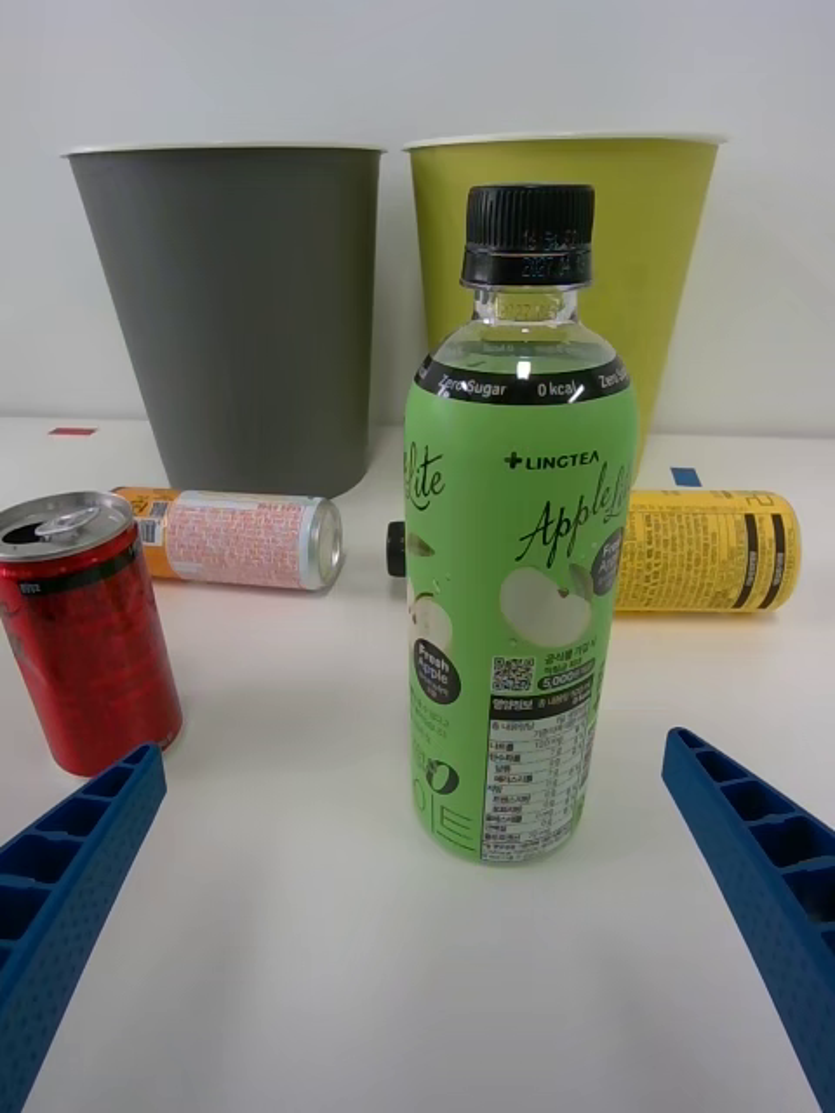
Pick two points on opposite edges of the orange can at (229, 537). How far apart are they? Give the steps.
Physical span: about 5.2 cm
Edges: (227, 584), (232, 492)
Span in pixels = sqrt((232 - 227)^2 + (584 - 492)^2) = 92 px
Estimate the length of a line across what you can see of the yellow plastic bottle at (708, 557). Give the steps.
Physical span: about 6.3 cm
Edges: (708, 491), (708, 614)
Span in pixels = 614 - 491 = 123 px
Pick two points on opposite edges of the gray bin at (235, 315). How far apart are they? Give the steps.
Physical span: about 16.6 cm
Edges: (116, 317), (370, 323)
Span in pixels = sqrt((370 - 116)^2 + (323 - 317)^2) = 254 px
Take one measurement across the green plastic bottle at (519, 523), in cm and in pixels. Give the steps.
Physical span: about 6.0 cm
Edges: (404, 523), (625, 523)
Span in pixels = 625 - 404 = 221 px
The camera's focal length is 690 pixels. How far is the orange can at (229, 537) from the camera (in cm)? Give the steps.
Depth = focal length * physical span / span in pixels = 690 * 5.2 / 92 = 39.0 cm
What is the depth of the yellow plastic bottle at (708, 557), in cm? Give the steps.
Depth = focal length * physical span / span in pixels = 690 * 6.3 / 123 = 35.3 cm
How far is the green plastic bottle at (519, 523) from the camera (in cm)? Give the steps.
Depth = focal length * physical span / span in pixels = 690 * 6.0 / 221 = 18.7 cm
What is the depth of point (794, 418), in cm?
59.4
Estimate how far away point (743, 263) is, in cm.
53.4
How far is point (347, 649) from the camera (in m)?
0.346
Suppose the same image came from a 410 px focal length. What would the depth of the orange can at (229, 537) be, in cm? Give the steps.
Depth = focal length * physical span / span in pixels = 410 * 5.2 / 92 = 23.2 cm
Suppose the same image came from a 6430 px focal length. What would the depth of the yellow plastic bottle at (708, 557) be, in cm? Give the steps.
Depth = focal length * physical span / span in pixels = 6430 * 6.3 / 123 = 329.3 cm
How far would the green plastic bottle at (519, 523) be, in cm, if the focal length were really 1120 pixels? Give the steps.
Depth = focal length * physical span / span in pixels = 1120 * 6.0 / 221 = 30.4 cm
